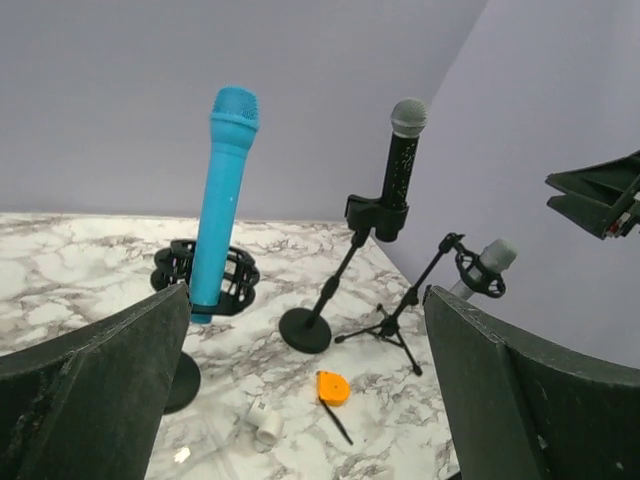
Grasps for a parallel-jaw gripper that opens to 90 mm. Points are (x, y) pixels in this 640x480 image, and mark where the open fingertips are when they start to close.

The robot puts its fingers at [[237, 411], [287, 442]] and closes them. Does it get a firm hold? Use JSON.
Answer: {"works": true}

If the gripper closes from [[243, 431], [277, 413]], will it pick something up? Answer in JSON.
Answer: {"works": true}

